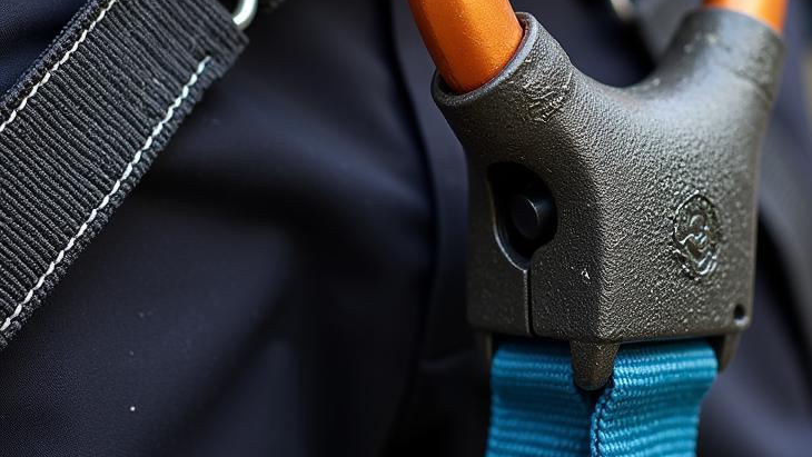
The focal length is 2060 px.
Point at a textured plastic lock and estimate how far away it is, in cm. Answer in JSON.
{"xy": [619, 189], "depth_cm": 38.0}
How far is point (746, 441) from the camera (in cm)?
45.7
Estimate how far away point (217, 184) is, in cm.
39.5
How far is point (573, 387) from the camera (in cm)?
38.7
